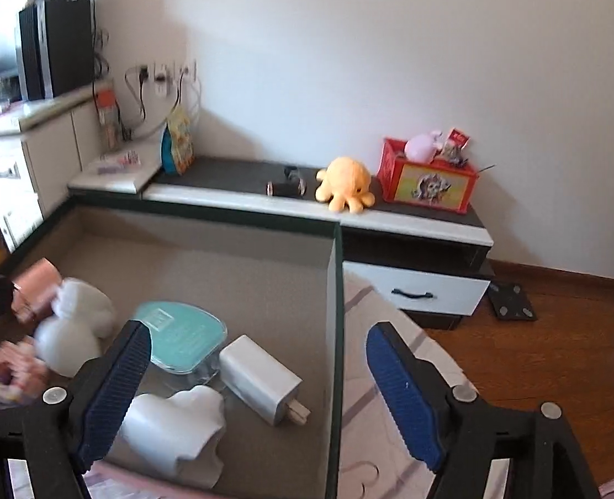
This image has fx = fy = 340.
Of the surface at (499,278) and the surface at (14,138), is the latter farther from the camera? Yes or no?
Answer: No
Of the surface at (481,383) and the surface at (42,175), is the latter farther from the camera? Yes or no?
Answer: No
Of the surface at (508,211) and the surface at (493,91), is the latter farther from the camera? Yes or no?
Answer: No
